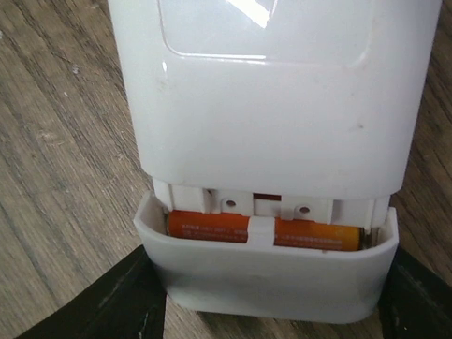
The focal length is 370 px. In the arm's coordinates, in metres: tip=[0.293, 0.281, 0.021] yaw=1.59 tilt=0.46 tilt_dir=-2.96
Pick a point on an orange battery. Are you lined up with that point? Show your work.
Orange battery: pixel (228, 228)
Spot straight below the gripper: (285, 266)
Offset right in the image ≈ -0.012 m
Offset up in the image ≈ 0.014 m
Image right, in the arm's axes = (cos(yaw), sin(yaw)) = (cos(1.59), sin(1.59)) = (-0.019, 1.000)
Image up, in the arm's axes = (-sin(yaw), cos(yaw)) = (-1.000, -0.019)
Move = offset right × image right + offset up × image up = -0.012 × (-0.019, 1.000) + 0.014 × (-1.000, -0.019) = (-0.014, -0.012) m
Target = tip + move = (0.293, 0.281) + (-0.014, -0.012) = (0.279, 0.269) m
Distance to move = √((-0.014)² + (-0.012)²) = 0.018 m
Lined up (within 0.02 m)? 0.018 < 0.02, so yes
